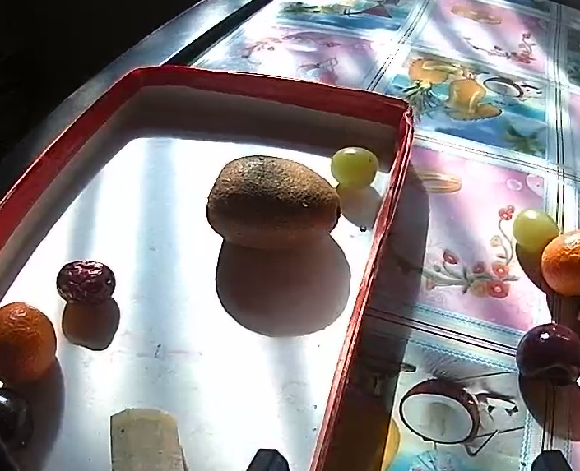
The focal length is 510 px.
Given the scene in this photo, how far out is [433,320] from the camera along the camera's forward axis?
0.738ft

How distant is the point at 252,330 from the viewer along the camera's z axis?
0.726 feet

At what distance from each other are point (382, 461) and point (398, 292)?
85 mm

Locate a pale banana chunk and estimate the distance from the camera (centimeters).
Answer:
(148, 454), 15.7 centimeters

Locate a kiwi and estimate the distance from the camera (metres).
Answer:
[272, 202], 0.229 metres

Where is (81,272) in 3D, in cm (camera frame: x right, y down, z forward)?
(-9.9, 1.3, 22.5)

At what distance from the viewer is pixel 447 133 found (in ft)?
1.086

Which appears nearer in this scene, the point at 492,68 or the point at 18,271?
the point at 18,271

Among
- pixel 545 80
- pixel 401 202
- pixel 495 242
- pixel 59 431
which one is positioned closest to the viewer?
pixel 59 431

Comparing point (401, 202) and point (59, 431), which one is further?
point (401, 202)

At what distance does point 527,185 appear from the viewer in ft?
0.959

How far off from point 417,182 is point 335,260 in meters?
0.083

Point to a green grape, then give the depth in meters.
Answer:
(353, 166), 0.274 meters

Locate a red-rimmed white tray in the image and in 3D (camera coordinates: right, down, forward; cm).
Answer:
(382, 231), at (4.1, -0.2, 22.3)

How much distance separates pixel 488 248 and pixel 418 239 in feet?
0.126

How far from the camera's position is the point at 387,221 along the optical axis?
22.5cm

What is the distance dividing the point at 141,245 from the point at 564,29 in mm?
488

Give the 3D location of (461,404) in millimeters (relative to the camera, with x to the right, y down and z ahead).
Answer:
(71, 70, 194)

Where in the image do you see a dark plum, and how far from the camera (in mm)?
(5, 413), 176 mm

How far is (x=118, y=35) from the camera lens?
1.611 m

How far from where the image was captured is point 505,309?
0.228m

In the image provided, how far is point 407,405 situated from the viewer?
19.5cm

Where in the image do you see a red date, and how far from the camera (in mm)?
(83,282), 222 mm
